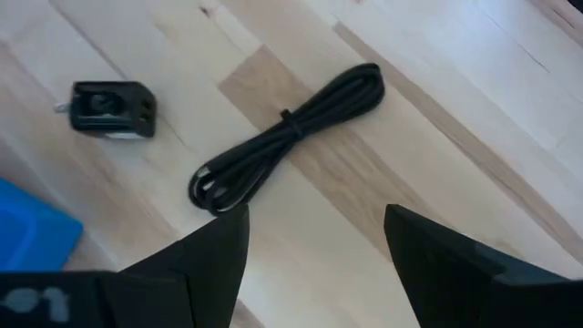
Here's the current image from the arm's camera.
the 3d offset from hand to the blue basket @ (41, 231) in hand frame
left by 13.7cm, down by 2.6cm, forward by 3.0cm
